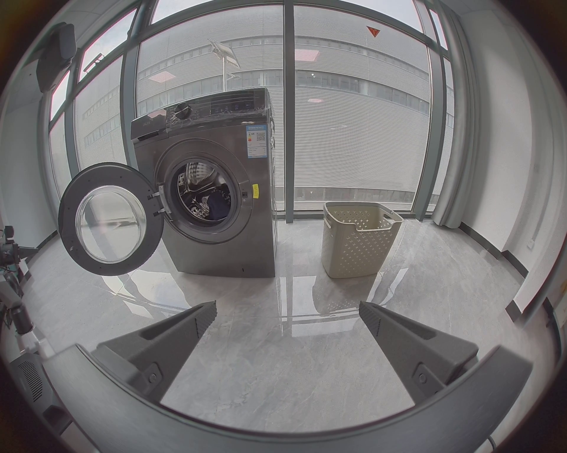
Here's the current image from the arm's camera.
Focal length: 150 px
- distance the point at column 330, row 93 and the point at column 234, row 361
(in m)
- 1.648m
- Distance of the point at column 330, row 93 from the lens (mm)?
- About 902mm from the camera.
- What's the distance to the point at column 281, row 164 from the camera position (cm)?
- Close to 117.5cm.
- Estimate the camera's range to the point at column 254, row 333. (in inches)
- Depth: 20.8in.
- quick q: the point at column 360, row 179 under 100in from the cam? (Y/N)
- Y
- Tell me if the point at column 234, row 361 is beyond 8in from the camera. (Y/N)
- Y
